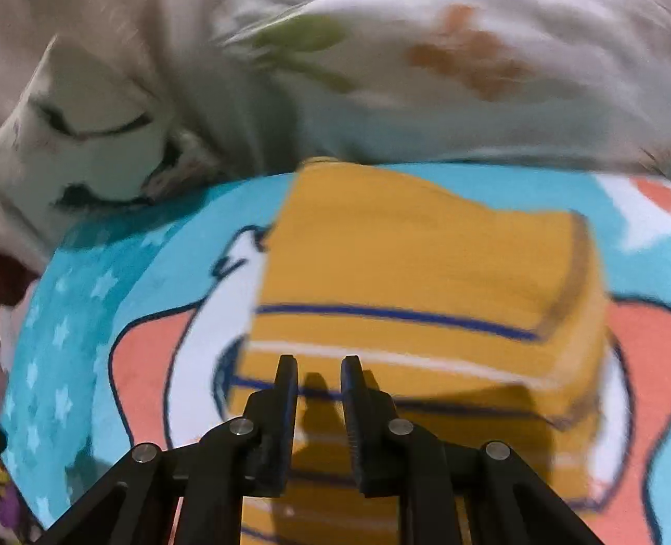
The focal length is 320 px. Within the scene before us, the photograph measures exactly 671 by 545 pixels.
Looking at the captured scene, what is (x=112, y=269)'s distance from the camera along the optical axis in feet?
1.149

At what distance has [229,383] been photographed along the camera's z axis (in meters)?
0.218

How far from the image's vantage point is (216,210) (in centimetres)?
33.3

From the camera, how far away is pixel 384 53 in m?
0.186

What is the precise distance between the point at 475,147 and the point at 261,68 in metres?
0.197

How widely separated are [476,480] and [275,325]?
0.435 ft

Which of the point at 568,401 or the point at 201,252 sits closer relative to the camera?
the point at 568,401

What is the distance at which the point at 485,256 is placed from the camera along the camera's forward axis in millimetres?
156

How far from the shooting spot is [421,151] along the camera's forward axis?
0.270 meters

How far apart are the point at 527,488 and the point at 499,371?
8.5 cm

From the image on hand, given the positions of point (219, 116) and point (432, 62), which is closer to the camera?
point (432, 62)

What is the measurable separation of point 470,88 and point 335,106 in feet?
0.381

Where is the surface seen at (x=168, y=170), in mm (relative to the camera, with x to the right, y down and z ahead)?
(-196, -123, 329)

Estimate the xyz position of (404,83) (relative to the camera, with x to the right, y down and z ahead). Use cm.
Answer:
(5.3, -14.1, 20.6)

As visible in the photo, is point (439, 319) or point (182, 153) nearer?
point (439, 319)

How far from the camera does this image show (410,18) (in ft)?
0.512

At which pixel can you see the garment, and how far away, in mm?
[426, 266], 163 mm

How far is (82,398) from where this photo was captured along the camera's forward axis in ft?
0.842
